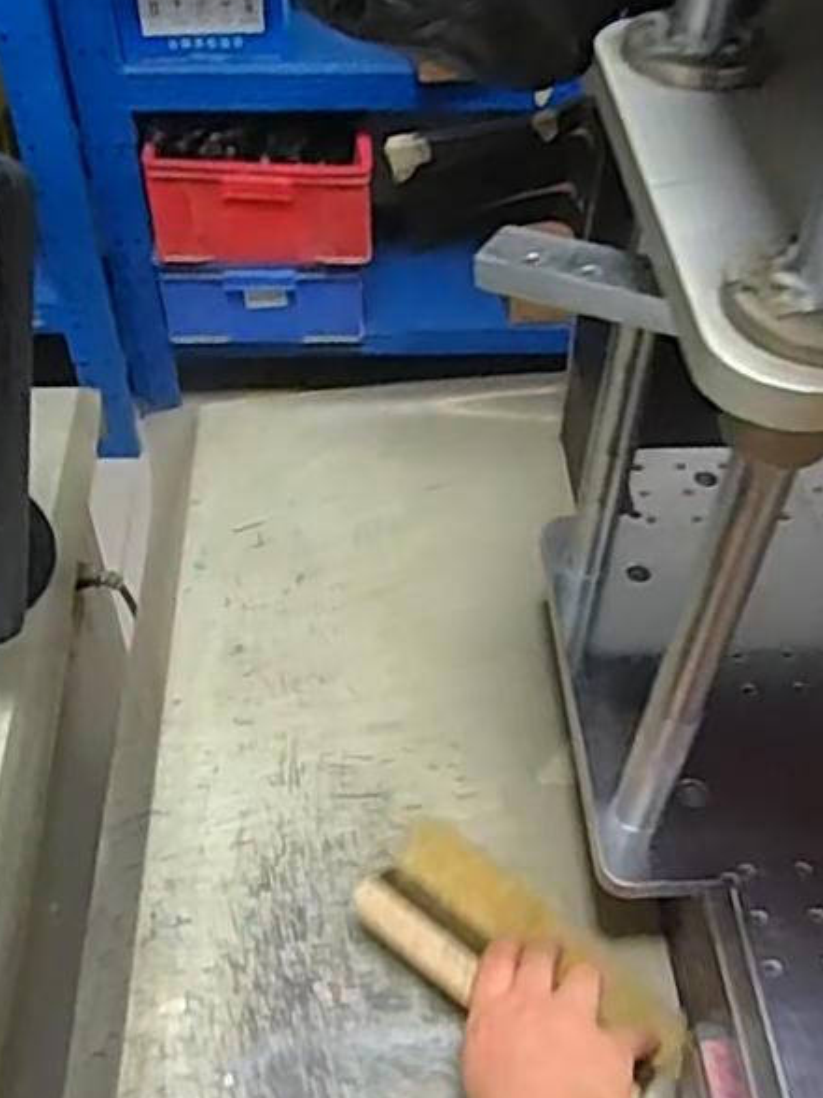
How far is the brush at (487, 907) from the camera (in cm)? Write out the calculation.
Edge pixels: (396, 843), (674, 1070)
Real size parallel to the image plane ≈ 19.7 cm
Size in pixels = √((674 − 396)² + (1070 − 843)²) = 359 px
Focal length ≈ 1100 px
Depth = focal length × real size / size in pixels = 1100 × 19.7 / 359 = 60.4 cm
